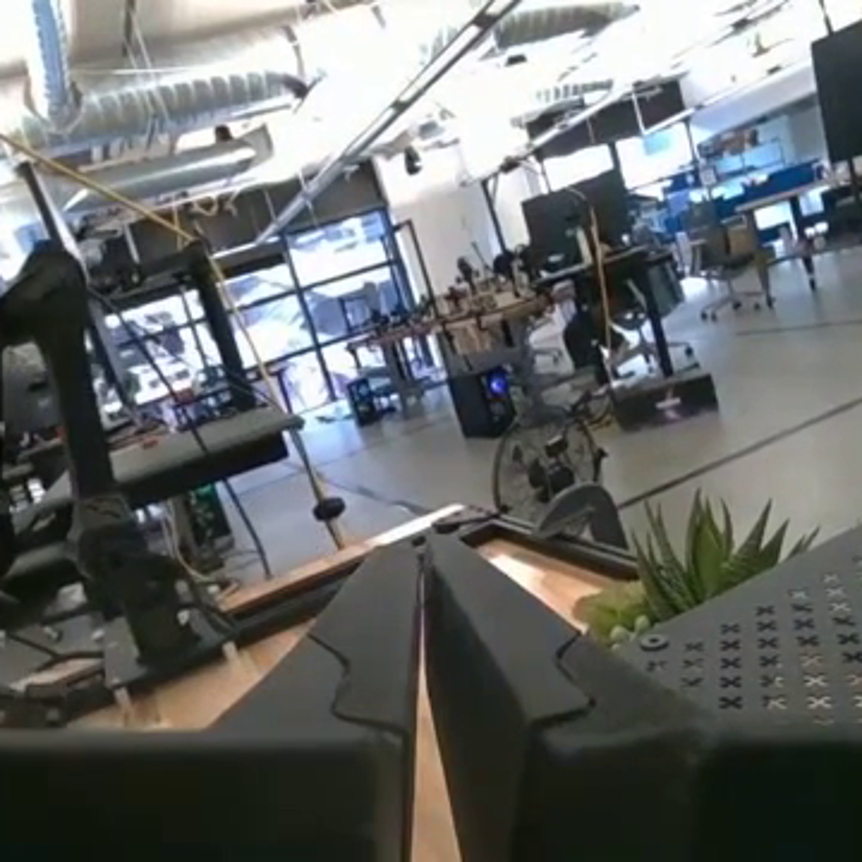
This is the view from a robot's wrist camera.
Fingertip proximity: the potted plant near (693, 573) or the black perforated metal rack near (851, 638)? Answer in a sentence.
Considering the potted plant near (693, 573) and the black perforated metal rack near (851, 638), the one nearest the gripper tips turns out to be the black perforated metal rack.
